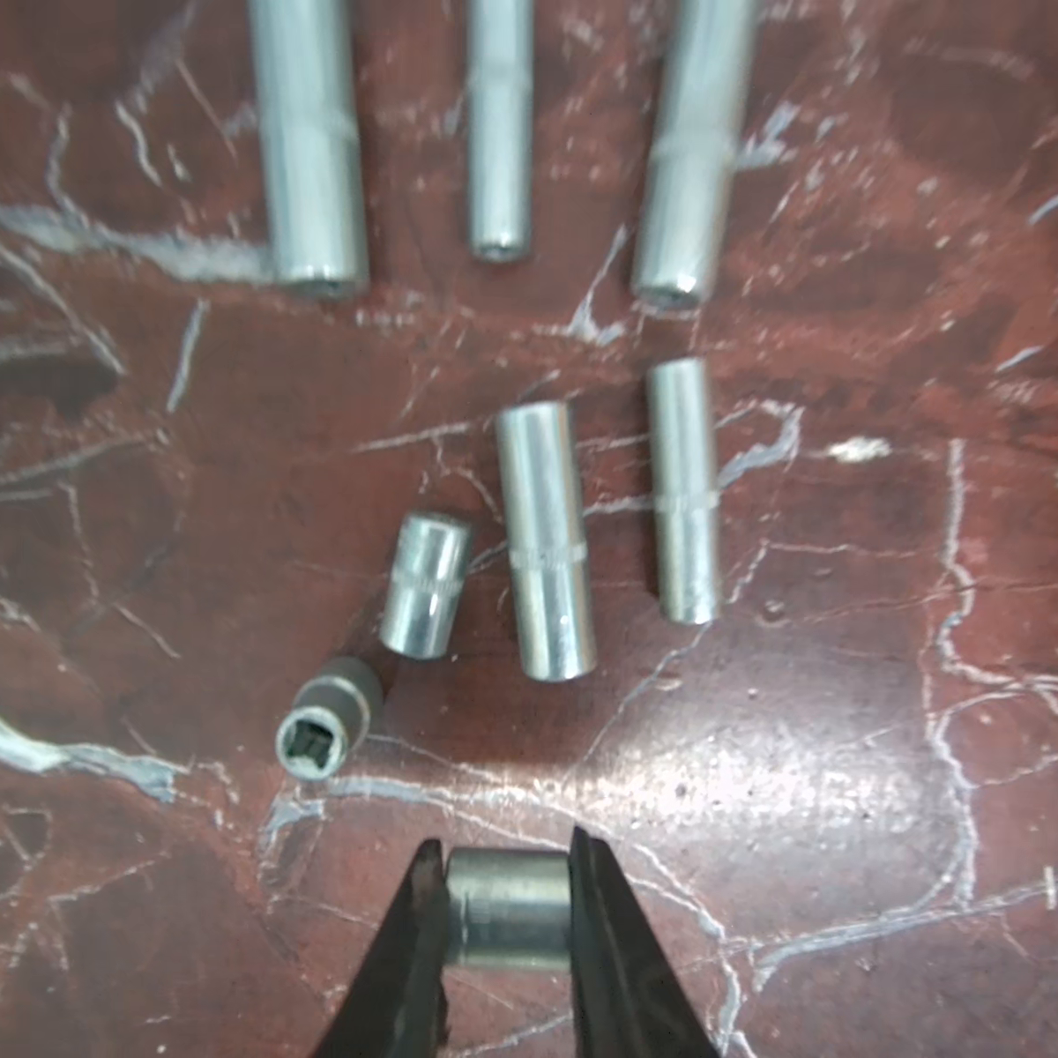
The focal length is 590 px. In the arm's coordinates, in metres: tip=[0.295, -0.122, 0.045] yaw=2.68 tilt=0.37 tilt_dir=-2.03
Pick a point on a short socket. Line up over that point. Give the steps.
Short socket: pixel (508, 911)
Where the gripper would land: (510, 861)
Error right in the image ~ 0.000 m
Error up in the image ~ -0.002 m
Image right, in the arm's axes = (cos(yaw), sin(yaw)) = (cos(2.68), sin(2.68)) = (-0.895, 0.445)
Image up, in the arm's axes = (-sin(yaw), cos(yaw)) = (-0.445, -0.895)
Move = error right * image right + error up * image up = 0.000 * (-0.895, 0.445) + (-0.002) * (-0.445, -0.895) = (0.001, 0.002) m
New position = tip + move = (0.295, -0.122) + (0.001, 0.002) = (0.296, -0.120) m
Distance to move = sqrt(0.001**2 + 0.002**2) = 0.002 m
Lined up already (within 0.02 m)? 0.002 < 0.02, so yes
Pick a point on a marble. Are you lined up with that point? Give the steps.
Marble: pixel (949, 733)
Where the gripper would land: (510, 861)
Error right in the image ~ 0.092 m
Error up in the image ~ 0.007 m
Image right, in the arm's axes = (cos(yaw), sin(yaw)) = (cos(2.68), sin(2.68)) = (-0.895, 0.445)
Image up, in the arm's axes = (-sin(yaw), cos(yaw)) = (-0.445, -0.895)
Move = error right * image right + error up * image up = 0.092 * (-0.895, 0.445) + 0.007 * (-0.445, -0.895) = (-0.085, 0.035) m
New position = tip + move = (0.295, -0.122) + (-0.085, 0.035) = (0.210, -0.087) m
Distance to move = sqrt((-0.085)**2 + 0.035**2) = 0.092 m
Lined up (within 0.02 m)? 0.092 >= 0.02, so no
